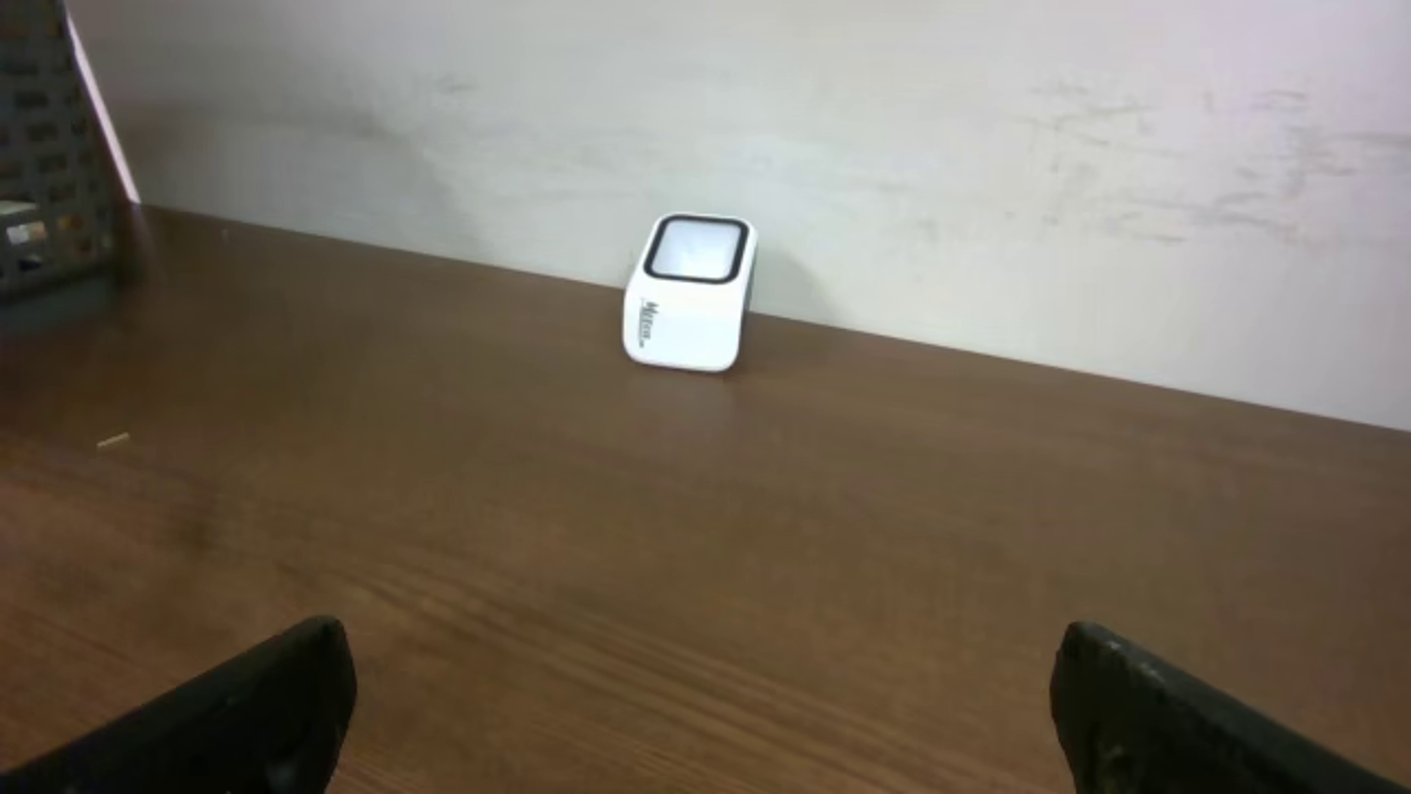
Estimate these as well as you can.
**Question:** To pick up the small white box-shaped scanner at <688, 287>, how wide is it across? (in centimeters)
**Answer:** about 8.8 centimeters

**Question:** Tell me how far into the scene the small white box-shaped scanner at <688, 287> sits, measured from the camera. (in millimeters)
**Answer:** about 535 millimeters

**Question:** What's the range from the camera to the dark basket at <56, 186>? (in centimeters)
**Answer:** about 57.1 centimeters

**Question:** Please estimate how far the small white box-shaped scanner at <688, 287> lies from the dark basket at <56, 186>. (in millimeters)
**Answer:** about 519 millimeters

